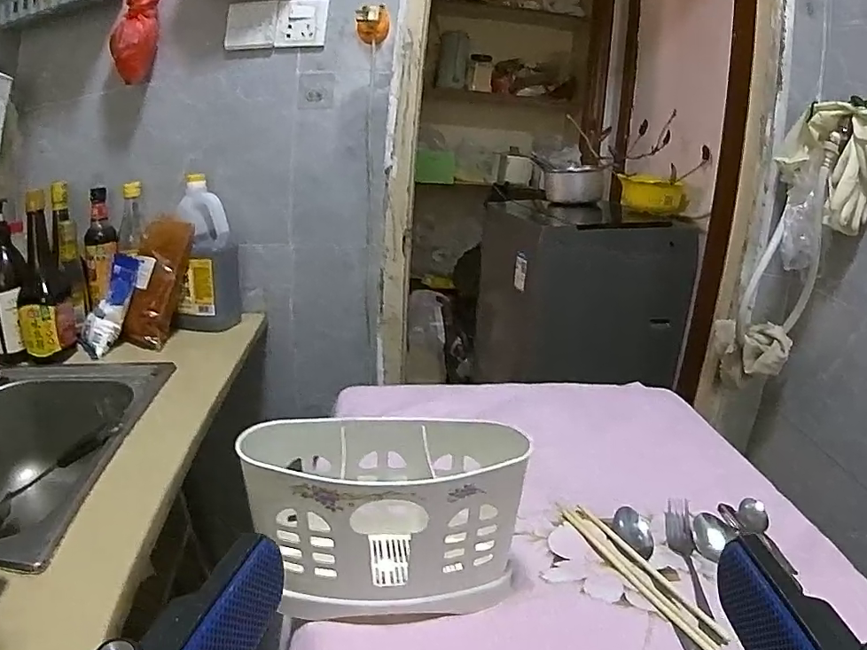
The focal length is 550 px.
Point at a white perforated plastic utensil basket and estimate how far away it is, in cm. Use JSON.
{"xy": [388, 518], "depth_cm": 31.6}
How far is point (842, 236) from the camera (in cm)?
89.9
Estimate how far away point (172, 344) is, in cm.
73.6
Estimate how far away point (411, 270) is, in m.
2.106
